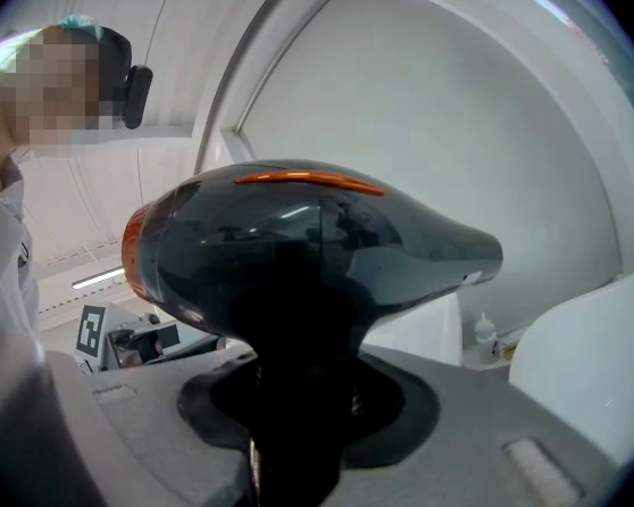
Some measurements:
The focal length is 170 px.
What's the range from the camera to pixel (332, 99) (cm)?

~77.5cm.

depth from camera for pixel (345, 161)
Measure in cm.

~83.5cm.

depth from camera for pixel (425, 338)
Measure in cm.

~46.5cm.

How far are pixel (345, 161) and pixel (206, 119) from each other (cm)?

~138.5cm.

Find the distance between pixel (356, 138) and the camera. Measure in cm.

~77.0cm.

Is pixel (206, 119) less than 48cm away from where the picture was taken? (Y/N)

N.

